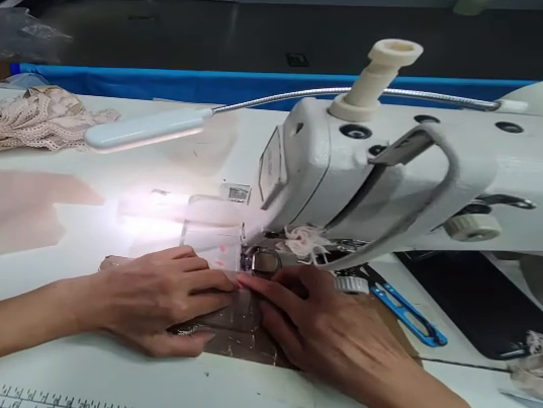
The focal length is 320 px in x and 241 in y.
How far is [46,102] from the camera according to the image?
0.318 metres

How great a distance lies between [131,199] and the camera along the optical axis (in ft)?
1.115

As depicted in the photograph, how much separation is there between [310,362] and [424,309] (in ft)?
0.469

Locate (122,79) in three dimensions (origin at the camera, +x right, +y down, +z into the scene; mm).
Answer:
(-275, -319, 544)

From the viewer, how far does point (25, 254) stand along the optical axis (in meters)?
0.259

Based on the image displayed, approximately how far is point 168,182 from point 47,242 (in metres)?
0.168

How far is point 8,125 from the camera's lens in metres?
0.293

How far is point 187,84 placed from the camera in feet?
1.847

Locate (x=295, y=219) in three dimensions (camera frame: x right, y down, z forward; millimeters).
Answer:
(10, 10, 175)

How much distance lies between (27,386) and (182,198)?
0.878ft

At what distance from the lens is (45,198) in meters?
0.306

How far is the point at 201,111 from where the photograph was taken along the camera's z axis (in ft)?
0.690

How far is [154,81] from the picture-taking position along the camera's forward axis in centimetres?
55.4

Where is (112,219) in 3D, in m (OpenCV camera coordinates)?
(-0.171, 0.023, 0.316)

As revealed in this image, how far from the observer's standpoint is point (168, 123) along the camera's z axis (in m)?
0.200

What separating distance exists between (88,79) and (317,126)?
1.912 feet
